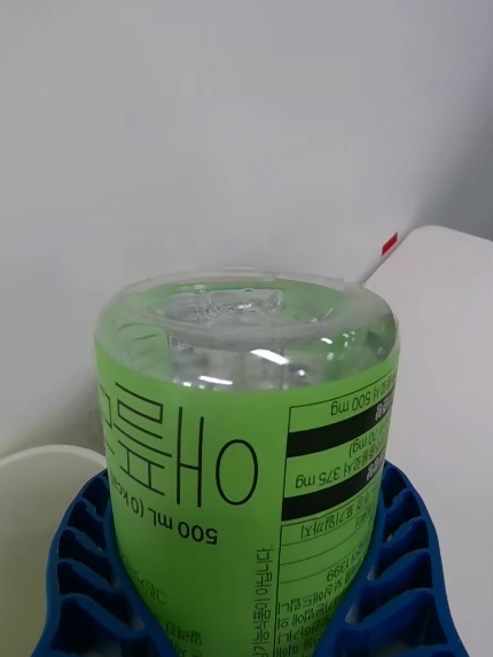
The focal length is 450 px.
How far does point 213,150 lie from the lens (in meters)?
0.41

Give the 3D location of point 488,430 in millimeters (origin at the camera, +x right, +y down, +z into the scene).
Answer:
(271, 114, 500)

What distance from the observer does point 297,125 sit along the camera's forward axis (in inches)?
18.37

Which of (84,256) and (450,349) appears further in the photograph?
(450,349)

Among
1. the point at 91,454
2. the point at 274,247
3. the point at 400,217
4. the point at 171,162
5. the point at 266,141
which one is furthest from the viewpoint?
the point at 400,217

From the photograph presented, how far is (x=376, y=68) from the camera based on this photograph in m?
0.52

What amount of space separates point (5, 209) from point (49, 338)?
0.357ft

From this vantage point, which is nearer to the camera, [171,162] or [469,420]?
[171,162]

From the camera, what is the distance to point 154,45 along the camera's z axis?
0.34 meters

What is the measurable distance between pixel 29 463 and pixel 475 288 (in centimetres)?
59.7

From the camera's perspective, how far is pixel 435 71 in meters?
0.61

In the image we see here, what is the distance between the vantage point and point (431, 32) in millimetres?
570

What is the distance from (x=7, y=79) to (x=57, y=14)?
0.185ft

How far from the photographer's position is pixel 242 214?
0.46 meters

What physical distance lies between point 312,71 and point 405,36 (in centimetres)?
17.7

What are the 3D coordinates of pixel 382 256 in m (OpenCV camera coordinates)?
(0.213, -0.114, 0.703)

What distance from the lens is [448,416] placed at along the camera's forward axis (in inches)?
20.67
